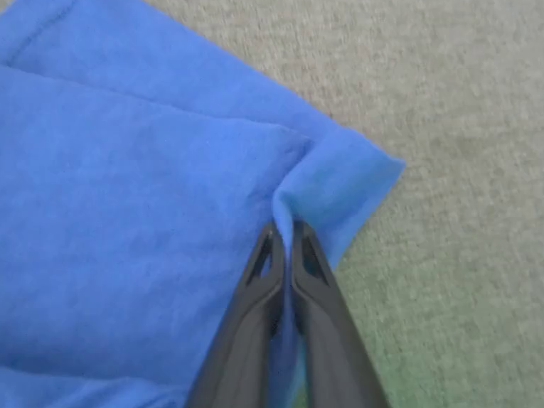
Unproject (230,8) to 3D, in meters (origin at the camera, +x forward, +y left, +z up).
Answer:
(0.127, 0.016, 0.073)

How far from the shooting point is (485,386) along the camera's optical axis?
101 mm

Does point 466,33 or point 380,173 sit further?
point 466,33

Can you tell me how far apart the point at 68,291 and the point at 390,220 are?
9.6 centimetres

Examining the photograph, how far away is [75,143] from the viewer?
0.348 feet

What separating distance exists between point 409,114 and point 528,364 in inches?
3.44

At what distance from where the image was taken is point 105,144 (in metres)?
0.107

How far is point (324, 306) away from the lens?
0.072 m

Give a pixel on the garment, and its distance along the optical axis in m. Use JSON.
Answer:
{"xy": [48, 216], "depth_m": 0.102}

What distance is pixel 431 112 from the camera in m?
0.121

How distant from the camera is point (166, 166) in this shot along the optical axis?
0.106 metres

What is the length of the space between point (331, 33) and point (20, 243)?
0.399 feet

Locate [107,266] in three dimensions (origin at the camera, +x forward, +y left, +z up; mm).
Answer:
(100, 46, -17)

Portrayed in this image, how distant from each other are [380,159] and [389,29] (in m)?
0.058

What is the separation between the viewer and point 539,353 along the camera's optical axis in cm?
10.4

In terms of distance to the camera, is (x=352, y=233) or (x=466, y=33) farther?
(x=466, y=33)

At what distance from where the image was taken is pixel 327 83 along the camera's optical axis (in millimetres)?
121
